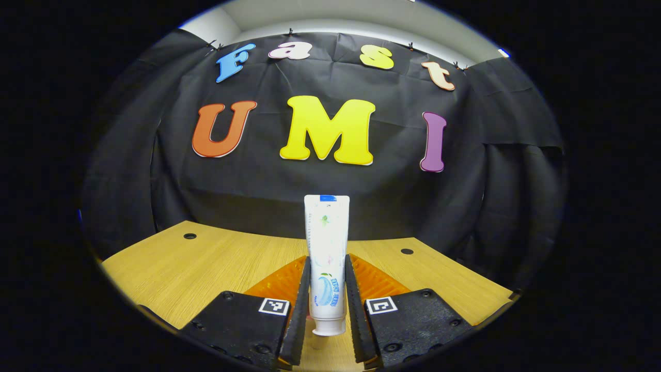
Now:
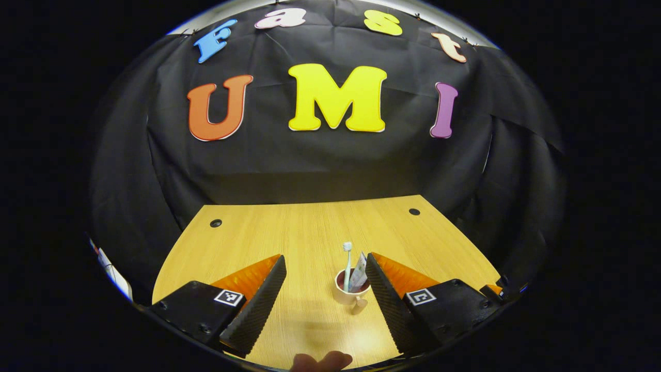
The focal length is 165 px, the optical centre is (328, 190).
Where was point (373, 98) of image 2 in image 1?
[361, 131]
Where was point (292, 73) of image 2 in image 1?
[290, 103]
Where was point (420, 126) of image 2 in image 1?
[409, 159]
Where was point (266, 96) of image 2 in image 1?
[264, 122]
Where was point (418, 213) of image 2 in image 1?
[411, 252]
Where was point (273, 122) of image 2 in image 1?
[267, 148]
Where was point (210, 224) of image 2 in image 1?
[184, 236]
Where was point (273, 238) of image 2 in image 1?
[239, 261]
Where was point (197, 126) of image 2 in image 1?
[199, 141]
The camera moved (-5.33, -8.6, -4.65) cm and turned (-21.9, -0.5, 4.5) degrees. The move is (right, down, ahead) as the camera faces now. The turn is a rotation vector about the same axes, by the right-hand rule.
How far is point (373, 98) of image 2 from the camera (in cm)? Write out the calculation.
In image 1: (361, 131)
Lens distortion: too large to triangulate
Depth by eye ≈ 47.7 cm
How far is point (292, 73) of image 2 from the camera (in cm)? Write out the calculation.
In image 1: (290, 103)
Lens distortion: too large to triangulate
Depth by eye ≈ 40.8 cm
